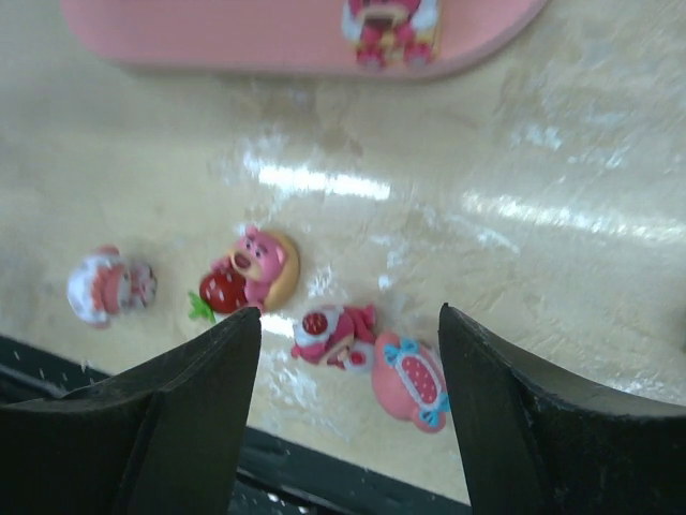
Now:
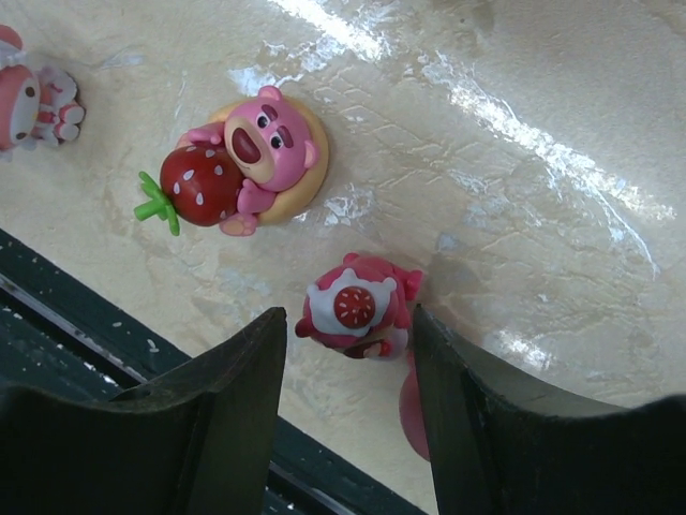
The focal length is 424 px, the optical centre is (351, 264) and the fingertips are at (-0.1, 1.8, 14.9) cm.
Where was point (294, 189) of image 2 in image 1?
[279, 279]
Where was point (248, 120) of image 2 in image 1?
[240, 247]
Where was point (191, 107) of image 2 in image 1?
[214, 256]
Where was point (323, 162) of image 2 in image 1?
[293, 259]
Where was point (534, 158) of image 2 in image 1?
[414, 211]
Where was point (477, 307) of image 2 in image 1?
[420, 316]
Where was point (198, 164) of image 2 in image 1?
[216, 277]
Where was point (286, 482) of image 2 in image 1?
[341, 514]
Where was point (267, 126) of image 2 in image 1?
[251, 246]
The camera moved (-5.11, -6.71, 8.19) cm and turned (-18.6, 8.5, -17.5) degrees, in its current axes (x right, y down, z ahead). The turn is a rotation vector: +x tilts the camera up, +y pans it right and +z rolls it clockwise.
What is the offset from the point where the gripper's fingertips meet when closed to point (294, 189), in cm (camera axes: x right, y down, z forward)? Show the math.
Same point in image 1: (279, 279)
Lens distortion: small
With the camera's turn undone = (279, 279) rotated by (18.6, -8.5, 17.5) degrees = (228, 102)
Parallax in y = 102 - 189 = -87 px
Pixels from centre = 102 - 264 = -162 px
Depth = (focal length · move down - pixels from centre · move ahead) / parallax = (424 · (-6.71) - (-162) · 8.19) / (-87) = (-2845.04 - (-1326.78)) / (-87) = -1518.26 / (-87) = 17.5 cm
Right of the camera = (x - centre x) · depth / focal length = (294 - 351) · 17.5 / 424 = -2.4 cm
Down from the camera = (y - centre y) · depth / focal length = (189 - 264) · 17.5 / 424 = -3.1 cm
Offset = (right, down, depth) - fingertips = (-2.4, -3.1, 17.5) - (-0.1, 1.8, 14.9) = (-2.3, -4.9, 2.6) cm
If I closed now, would that point be between the fingertips? no
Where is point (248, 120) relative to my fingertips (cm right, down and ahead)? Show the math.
Same point in image 1: (240, 247)
Lens distortion: small
With the camera's turn undone = (240, 247) rotated by (18.6, -8.5, 17.5) degrees = (192, 50)
Parallax in y = 50 - 120 = -70 px
Pixels from centre = 50 - 264 = -214 px
Depth = (focal length · move down - pixels from centre · move ahead) / parallax = (424 · (-6.71) - (-214) · 8.19) / (-70) = (-2845.04 - (-1752.66)) / (-70) = -1092.38 / (-70) = 15.6 cm
Right of the camera = (x - centre x) · depth / focal length = (248 - 351) · 15.6 / 424 = -3.8 cm
Down from the camera = (y - centre y) · depth / focal length = (120 - 264) · 15.6 / 424 = -5.3 cm
Offset = (right, down, depth) - fingertips = (-3.8, -5.3, 15.6) - (-0.1, 1.8, 14.9) = (-3.7, -7.1, 0.7) cm
If I closed now, would that point be between the fingertips? no
